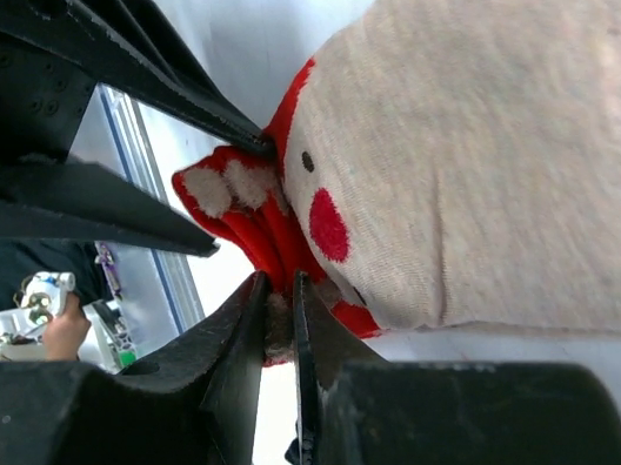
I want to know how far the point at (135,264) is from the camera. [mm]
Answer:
533 millimeters
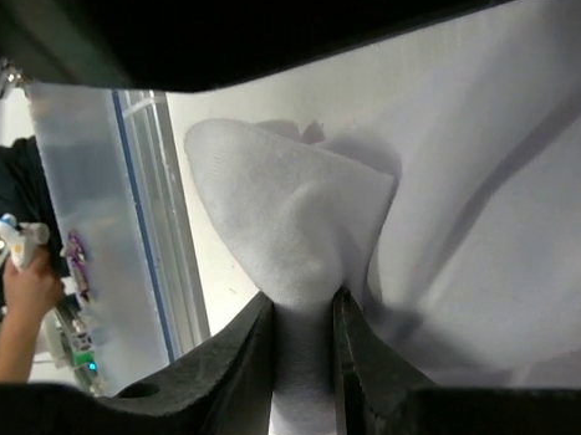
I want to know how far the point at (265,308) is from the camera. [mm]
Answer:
125 millimeters
